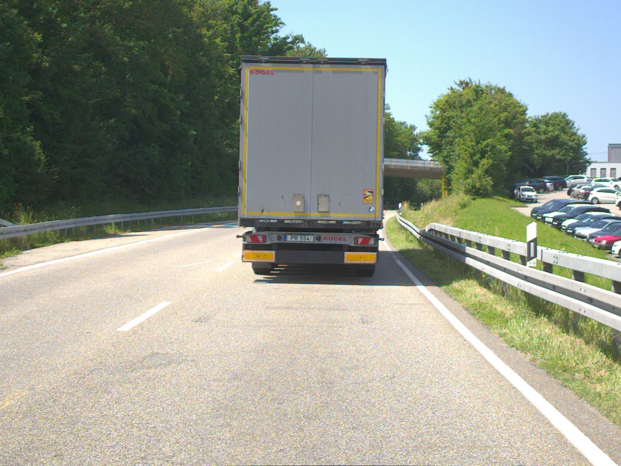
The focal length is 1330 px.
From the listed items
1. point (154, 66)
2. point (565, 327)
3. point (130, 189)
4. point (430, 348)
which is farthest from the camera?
point (130, 189)

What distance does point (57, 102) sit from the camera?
193 feet

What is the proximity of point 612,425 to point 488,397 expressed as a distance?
153 centimetres

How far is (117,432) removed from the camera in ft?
29.5

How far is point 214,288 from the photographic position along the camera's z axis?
23.0 metres

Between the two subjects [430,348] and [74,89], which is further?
[74,89]

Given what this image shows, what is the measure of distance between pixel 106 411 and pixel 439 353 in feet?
16.3

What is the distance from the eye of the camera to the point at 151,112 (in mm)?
67154

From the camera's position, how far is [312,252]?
24091mm

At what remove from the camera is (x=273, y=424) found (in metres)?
9.34

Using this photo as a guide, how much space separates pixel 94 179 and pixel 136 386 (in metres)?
51.3

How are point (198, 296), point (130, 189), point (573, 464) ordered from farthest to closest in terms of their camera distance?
point (130, 189) → point (198, 296) → point (573, 464)

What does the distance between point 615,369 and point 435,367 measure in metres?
1.73

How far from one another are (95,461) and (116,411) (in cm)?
191

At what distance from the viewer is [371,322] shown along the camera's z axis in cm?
1736

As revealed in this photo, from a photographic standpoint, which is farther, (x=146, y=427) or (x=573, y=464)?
(x=146, y=427)

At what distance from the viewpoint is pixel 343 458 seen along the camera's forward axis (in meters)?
8.23

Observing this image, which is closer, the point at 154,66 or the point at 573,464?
the point at 573,464

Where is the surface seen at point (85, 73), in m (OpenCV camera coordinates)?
(-10.40, -7.33, 61.66)

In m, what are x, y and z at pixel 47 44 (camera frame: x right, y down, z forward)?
(-10.39, -7.38, 52.61)

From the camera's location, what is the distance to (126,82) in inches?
2655

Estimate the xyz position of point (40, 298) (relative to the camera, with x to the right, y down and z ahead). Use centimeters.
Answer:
(-423, 101, 2085)

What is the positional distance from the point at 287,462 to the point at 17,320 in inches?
387
